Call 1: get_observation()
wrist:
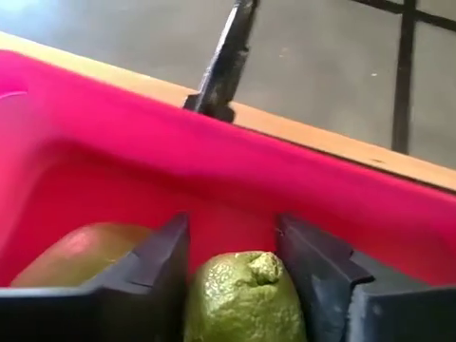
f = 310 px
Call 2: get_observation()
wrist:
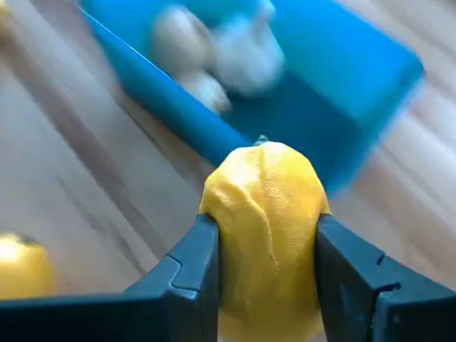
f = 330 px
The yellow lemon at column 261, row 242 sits 3.4 inches from the camera.
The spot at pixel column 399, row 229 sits 8.6 inches from the camera.
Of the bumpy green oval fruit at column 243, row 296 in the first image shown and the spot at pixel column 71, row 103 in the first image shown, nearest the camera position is the bumpy green oval fruit at column 243, row 296 in the first image shown.
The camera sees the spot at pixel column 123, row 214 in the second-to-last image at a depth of 5.5 inches.
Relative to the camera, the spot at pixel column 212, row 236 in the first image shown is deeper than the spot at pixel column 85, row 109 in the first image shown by 1.6 inches.
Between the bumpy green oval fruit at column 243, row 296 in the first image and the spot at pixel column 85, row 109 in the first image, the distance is 3.2 inches.
